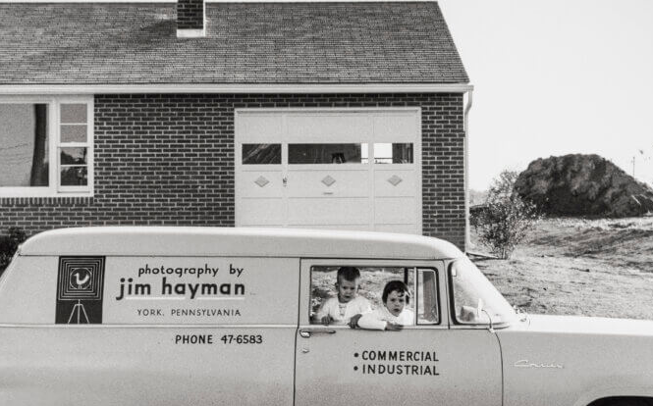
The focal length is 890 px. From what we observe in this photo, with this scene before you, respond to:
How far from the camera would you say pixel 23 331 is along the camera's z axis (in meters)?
5.69

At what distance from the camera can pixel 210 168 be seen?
1540 cm

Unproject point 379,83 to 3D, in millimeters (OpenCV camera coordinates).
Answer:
(901, -2027, 15153)

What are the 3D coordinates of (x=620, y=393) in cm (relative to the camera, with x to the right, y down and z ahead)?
(182, 118, 554)

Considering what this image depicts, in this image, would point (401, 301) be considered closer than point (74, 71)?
Yes

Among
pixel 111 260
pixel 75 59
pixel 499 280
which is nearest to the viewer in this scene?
pixel 111 260

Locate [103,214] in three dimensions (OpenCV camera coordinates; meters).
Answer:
(-3.82, 0.19, 15.40)

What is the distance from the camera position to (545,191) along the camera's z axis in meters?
28.1

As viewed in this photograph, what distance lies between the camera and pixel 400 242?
19.1 ft

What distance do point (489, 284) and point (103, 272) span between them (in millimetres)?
2546

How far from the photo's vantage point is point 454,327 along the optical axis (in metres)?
5.69

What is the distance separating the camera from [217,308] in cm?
574

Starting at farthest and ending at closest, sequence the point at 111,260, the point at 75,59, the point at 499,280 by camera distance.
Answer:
1. the point at 75,59
2. the point at 499,280
3. the point at 111,260

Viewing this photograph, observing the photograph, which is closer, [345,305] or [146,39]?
[345,305]

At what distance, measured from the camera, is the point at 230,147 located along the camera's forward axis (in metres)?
15.4

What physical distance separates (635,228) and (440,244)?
18.1 metres

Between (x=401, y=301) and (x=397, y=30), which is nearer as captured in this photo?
(x=401, y=301)

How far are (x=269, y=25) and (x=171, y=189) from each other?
4.58 m

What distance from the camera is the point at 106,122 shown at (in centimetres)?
1543

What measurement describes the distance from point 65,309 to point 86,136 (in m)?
10.3

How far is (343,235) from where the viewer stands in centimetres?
589

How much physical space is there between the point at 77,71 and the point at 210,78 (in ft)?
8.11

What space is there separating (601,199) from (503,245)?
36.9 feet
